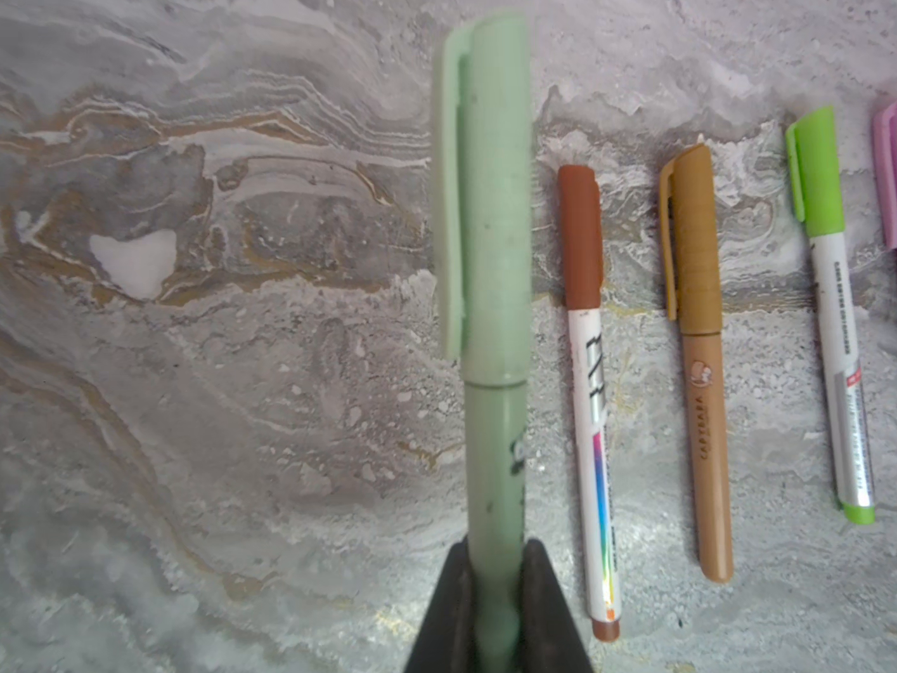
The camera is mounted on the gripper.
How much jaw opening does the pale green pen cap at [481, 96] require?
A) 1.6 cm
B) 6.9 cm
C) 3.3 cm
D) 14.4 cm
A)

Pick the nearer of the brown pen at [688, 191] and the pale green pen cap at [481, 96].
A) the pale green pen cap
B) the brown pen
A)

